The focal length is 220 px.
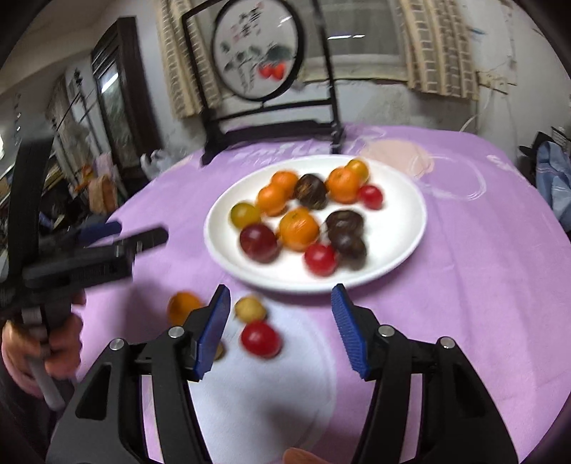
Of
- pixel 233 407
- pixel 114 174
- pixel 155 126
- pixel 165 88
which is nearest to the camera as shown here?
pixel 233 407

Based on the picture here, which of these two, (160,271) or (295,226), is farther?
(160,271)

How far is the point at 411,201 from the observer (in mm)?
220

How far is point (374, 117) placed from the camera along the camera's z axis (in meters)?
0.899

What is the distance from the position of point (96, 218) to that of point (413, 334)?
212.5 centimetres

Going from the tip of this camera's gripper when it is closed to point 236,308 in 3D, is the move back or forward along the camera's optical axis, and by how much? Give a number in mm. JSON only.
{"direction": "forward", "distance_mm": 42}

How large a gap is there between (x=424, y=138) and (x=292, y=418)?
1.783 ft

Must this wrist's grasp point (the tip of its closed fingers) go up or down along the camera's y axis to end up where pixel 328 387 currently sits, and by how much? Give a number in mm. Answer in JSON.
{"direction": "down", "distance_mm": 72}

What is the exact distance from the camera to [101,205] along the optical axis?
1.390 meters

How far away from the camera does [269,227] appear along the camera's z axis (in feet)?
0.687

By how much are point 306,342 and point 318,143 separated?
0.429 meters

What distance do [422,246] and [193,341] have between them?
225 mm

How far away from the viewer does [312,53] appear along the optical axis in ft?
2.643

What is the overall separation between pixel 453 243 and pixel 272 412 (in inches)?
9.30

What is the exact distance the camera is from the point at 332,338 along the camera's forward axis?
0.503ft

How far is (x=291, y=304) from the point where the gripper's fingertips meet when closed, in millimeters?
61

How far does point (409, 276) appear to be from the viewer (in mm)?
179

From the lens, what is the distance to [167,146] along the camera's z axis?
1.424m

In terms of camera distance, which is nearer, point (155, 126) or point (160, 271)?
point (160, 271)

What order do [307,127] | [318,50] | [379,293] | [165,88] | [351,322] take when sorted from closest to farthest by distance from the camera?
[351,322], [379,293], [307,127], [318,50], [165,88]

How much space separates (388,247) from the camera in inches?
7.98

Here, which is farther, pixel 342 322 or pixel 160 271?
pixel 160 271

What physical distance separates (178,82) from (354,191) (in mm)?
1152

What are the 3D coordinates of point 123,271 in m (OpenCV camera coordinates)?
(-0.096, 0.023, 0.105)

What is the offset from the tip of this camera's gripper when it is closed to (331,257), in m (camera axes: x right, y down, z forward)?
(0.040, -0.016, 0.051)

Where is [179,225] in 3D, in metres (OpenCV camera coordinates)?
(-0.163, -0.012, 0.320)

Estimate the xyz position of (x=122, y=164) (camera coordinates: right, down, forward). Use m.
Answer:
(-1.370, -0.590, 1.440)
